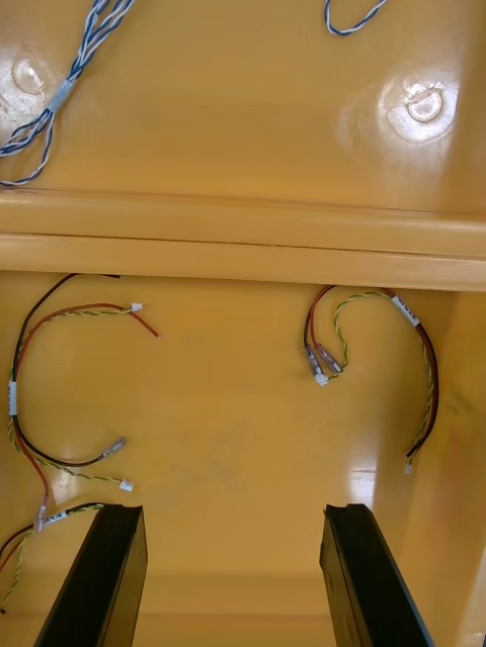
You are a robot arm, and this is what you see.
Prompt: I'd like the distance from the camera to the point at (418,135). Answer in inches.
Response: 8.6

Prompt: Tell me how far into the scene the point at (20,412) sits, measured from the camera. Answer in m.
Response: 0.252

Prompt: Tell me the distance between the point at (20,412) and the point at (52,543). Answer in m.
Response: 0.103

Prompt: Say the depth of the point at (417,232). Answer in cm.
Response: 16.9

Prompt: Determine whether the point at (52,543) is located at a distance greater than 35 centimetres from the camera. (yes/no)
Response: no

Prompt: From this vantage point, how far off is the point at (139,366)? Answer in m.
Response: 0.247

